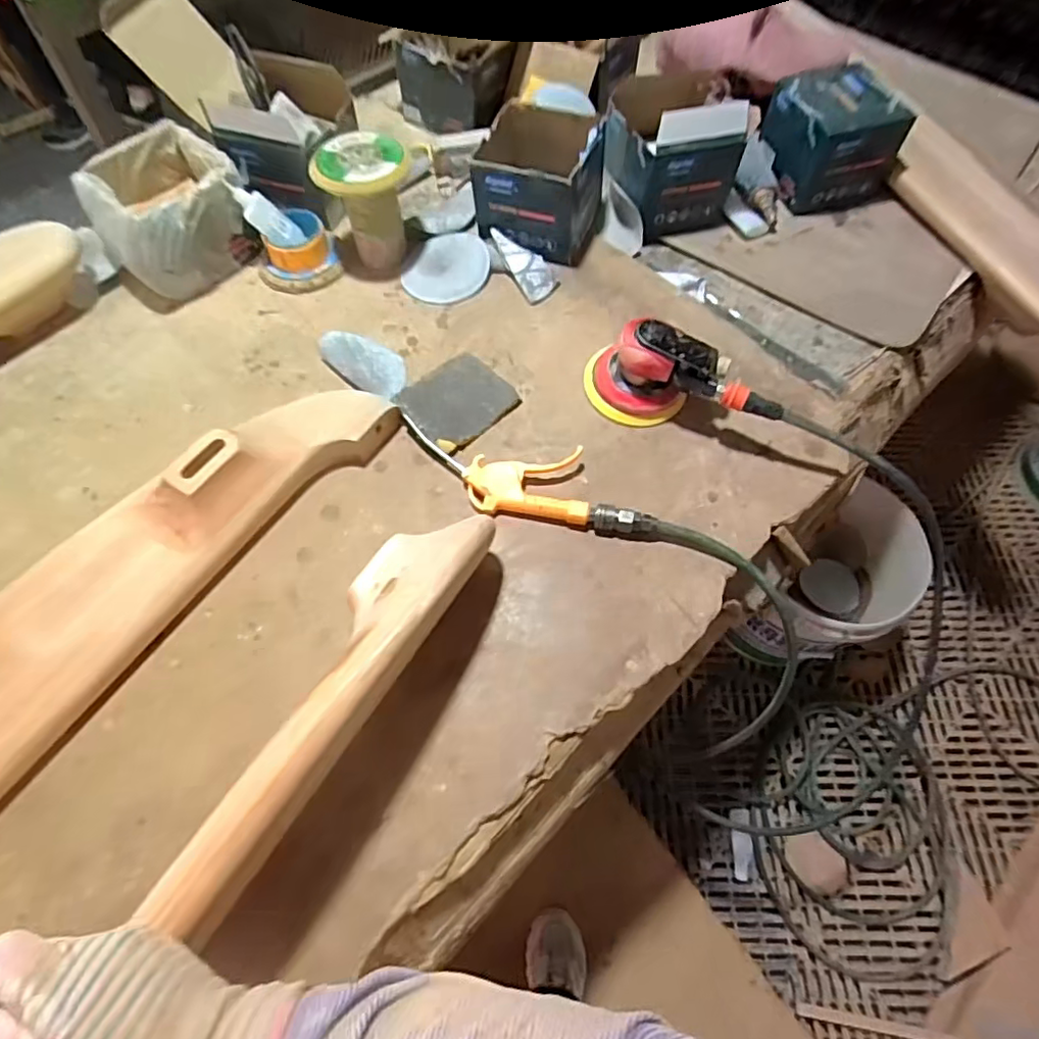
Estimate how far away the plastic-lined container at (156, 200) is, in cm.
75.5
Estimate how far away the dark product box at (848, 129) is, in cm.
84.4
